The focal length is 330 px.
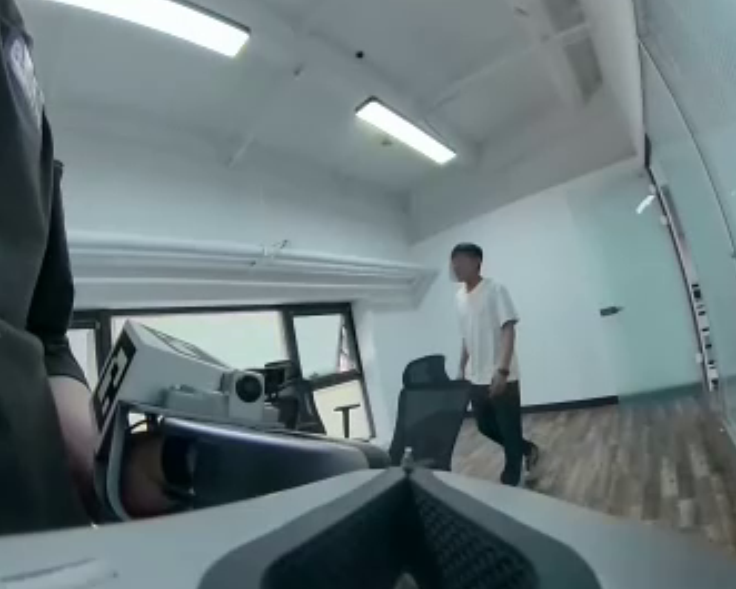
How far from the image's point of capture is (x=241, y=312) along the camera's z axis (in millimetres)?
3604

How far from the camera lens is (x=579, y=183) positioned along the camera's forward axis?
334.9cm

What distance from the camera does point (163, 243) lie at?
92.53 inches

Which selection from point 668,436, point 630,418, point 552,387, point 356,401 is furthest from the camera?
point 356,401

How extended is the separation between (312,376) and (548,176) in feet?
12.361

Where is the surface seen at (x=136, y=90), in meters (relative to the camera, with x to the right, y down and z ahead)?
(-2.104, -1.807, 2.517)

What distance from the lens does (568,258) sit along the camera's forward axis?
135.18 inches

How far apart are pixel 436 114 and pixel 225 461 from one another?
4.215 metres

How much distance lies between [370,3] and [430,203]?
282.3 centimetres

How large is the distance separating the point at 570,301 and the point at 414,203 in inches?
104.50

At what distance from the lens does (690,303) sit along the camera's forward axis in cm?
248.2

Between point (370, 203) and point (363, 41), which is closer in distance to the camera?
point (363, 41)

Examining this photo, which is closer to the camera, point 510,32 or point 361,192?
point 510,32

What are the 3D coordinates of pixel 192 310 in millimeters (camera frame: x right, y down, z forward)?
(-1765, 145, 3257)

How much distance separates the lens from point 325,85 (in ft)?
9.703

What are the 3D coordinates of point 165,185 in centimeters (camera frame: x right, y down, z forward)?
(-185.7, -98.8, 284.6)

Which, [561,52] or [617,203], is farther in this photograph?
[617,203]

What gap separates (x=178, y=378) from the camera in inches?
6.85

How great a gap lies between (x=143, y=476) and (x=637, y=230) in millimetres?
4122

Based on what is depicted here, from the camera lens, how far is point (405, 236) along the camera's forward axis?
4.887m

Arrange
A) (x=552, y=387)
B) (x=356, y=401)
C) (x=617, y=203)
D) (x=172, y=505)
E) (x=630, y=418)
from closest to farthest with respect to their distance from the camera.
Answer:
(x=172, y=505) → (x=630, y=418) → (x=617, y=203) → (x=552, y=387) → (x=356, y=401)

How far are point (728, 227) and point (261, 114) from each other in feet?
12.009

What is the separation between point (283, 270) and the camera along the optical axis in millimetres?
3194
